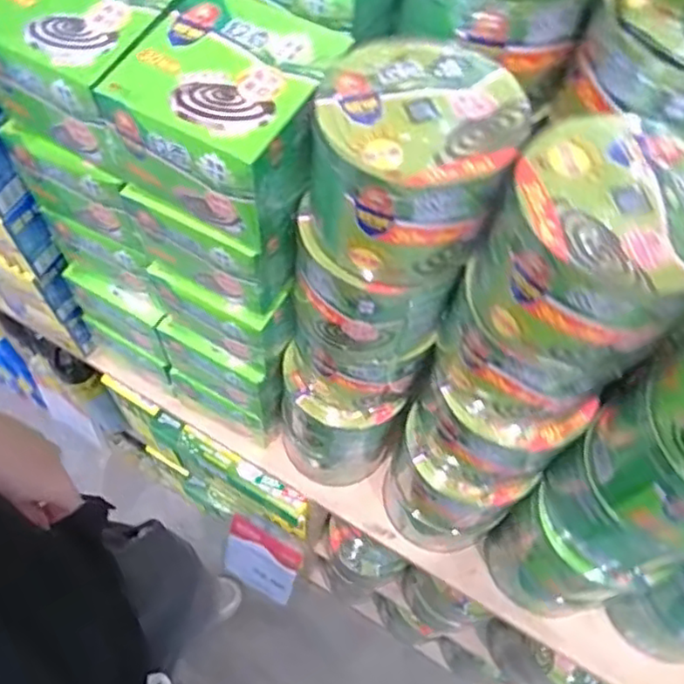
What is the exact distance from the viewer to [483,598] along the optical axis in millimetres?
803

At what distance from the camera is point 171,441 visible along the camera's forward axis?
0.926 meters

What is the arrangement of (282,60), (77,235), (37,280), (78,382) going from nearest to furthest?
(282,60) < (77,235) < (37,280) < (78,382)

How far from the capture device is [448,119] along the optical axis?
44.3 cm

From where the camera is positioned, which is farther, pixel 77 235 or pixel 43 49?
pixel 77 235

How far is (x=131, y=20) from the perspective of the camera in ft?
1.590

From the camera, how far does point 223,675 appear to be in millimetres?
1434

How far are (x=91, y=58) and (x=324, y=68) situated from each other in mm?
172

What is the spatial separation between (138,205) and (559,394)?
36.9 centimetres

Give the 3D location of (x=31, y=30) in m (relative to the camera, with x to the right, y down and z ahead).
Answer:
(-0.232, -0.232, 0.476)

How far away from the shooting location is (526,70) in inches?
19.67

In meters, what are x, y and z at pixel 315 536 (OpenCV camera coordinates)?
(-0.047, 0.326, 1.083)

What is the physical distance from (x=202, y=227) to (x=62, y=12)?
0.189 m

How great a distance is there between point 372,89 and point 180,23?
158mm

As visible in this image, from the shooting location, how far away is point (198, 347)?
0.706 metres

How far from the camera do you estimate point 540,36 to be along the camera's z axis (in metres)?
0.479

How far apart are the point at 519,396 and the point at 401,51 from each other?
0.265 metres

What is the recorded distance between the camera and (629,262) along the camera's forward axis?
39.8 cm

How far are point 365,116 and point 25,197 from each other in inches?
15.58

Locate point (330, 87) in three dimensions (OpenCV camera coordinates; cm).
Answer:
(-1.0, -16.8, 44.4)

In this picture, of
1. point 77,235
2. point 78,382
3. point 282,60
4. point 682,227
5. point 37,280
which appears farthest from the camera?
point 78,382

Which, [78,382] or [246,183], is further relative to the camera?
[78,382]

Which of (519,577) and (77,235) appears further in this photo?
(519,577)
